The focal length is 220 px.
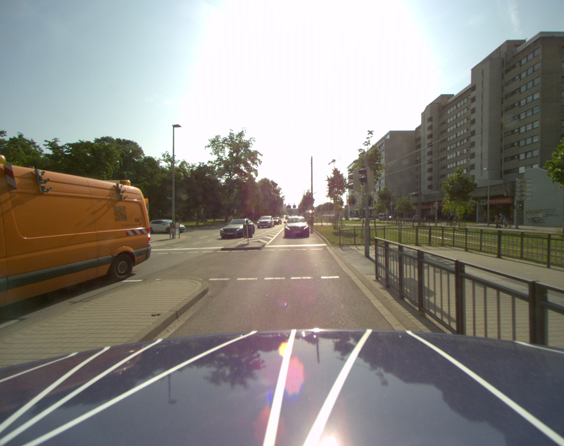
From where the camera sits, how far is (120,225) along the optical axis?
6.00m

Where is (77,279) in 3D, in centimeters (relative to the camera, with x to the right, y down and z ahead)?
(-415, 113, 482)

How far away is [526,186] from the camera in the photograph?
1210 inches

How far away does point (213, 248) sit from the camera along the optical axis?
1241cm

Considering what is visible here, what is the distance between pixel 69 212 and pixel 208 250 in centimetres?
724

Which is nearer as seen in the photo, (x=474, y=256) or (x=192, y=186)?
(x=474, y=256)

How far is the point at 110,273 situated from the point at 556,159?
21.8m

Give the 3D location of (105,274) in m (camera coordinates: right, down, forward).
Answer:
(-4.13, 1.19, 5.51)

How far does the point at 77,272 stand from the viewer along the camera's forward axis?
484 cm

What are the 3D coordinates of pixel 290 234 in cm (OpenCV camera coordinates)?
(68, 80, 1570)

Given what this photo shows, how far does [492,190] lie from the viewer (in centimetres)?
3613

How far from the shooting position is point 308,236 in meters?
16.8

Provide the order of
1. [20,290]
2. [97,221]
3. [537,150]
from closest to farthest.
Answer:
[20,290]
[97,221]
[537,150]

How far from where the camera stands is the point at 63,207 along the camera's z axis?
184 inches

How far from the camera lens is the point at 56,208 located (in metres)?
4.57

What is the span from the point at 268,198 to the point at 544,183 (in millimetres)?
50074

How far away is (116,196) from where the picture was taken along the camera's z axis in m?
5.98

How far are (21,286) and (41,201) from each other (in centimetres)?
144

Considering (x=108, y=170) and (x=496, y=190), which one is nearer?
(x=108, y=170)

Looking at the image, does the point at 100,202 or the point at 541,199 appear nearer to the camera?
the point at 100,202

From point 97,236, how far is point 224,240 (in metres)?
11.3

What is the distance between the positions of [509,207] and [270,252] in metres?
53.5

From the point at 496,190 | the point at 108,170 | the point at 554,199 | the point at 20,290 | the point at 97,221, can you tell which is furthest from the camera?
the point at 496,190
